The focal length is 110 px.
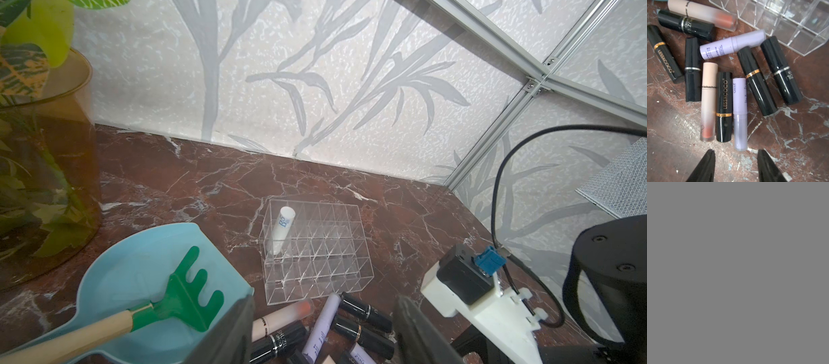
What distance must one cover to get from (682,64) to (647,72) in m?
0.058

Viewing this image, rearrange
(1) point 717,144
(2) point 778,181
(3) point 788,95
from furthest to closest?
1. (1) point 717,144
2. (3) point 788,95
3. (2) point 778,181

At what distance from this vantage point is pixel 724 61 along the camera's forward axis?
5.82 inches

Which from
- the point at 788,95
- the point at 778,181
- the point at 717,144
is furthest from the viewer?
the point at 717,144

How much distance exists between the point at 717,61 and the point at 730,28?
4.3 centimetres

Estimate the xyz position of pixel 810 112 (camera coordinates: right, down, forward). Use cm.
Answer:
(8.9, 2.4, 13.5)

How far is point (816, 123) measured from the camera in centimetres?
13.4

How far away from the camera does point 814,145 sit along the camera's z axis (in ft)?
0.439

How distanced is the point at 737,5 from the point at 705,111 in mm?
136

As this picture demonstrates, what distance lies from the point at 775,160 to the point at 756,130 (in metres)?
0.042

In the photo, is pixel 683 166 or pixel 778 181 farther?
pixel 683 166

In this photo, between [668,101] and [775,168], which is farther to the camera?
[668,101]

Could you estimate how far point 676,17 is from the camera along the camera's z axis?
136 millimetres

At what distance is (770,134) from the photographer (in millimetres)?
139

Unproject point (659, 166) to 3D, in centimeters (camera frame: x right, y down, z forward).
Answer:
(-11.6, 10.4, 15.4)

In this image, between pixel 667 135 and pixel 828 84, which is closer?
pixel 828 84

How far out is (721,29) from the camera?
0.148 metres

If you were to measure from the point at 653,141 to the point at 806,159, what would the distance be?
0.212 meters

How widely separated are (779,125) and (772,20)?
0.123 meters

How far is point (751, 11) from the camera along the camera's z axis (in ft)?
0.460

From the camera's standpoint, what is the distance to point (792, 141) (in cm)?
13.6

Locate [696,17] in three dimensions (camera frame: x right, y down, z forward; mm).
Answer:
(-54, -88, 138)

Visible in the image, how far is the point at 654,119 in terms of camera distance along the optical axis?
15.7 cm
